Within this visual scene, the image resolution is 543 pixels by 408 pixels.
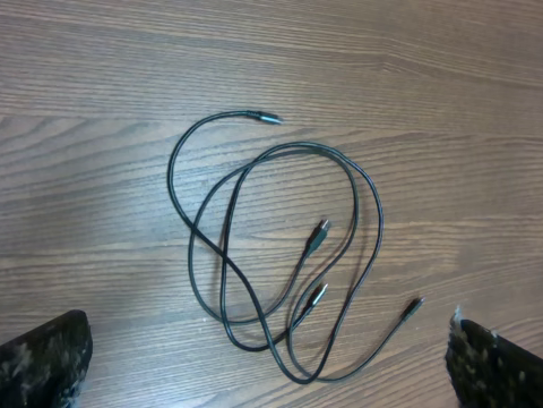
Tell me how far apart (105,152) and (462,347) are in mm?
345

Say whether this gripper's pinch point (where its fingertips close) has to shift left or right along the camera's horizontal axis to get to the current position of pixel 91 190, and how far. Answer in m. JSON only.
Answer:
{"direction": "left", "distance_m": 0.170}

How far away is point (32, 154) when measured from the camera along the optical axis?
33.0 centimetres

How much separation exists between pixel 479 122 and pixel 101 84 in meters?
0.51

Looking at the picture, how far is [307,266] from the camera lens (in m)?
0.43

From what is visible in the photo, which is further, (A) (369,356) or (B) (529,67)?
(B) (529,67)

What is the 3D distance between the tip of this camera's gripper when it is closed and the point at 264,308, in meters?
0.32

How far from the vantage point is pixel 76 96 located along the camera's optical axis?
1.131 ft

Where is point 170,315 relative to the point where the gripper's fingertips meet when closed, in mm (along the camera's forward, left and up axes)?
(274, 102, -78)

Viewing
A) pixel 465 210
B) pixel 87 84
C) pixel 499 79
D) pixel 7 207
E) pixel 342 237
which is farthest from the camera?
pixel 499 79

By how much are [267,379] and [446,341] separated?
0.27 metres

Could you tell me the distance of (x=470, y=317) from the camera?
20.56 inches

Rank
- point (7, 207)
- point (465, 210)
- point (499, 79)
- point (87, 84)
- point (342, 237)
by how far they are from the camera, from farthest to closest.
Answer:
1. point (499, 79)
2. point (465, 210)
3. point (342, 237)
4. point (87, 84)
5. point (7, 207)

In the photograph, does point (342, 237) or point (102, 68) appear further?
point (342, 237)

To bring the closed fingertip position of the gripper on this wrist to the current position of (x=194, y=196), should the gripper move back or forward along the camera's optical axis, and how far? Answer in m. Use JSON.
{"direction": "forward", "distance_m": 0.287}

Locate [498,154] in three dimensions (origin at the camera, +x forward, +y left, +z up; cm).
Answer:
(55.6, -34.8, 7.5)

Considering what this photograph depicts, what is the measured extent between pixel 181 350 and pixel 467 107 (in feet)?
1.66

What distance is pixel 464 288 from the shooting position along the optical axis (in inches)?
20.48

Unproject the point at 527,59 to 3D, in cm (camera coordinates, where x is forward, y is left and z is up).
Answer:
(59.0, -41.8, 23.5)

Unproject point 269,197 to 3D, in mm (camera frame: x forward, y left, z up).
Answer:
(414, 2, 7)

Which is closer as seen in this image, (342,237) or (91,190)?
(91,190)

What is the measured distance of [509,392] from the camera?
2.84 inches

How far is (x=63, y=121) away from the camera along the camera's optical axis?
13.39 inches

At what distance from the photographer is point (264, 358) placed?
0.41m

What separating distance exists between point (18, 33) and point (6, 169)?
0.12 metres

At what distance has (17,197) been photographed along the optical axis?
1.065 ft

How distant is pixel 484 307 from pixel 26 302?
57.5 centimetres
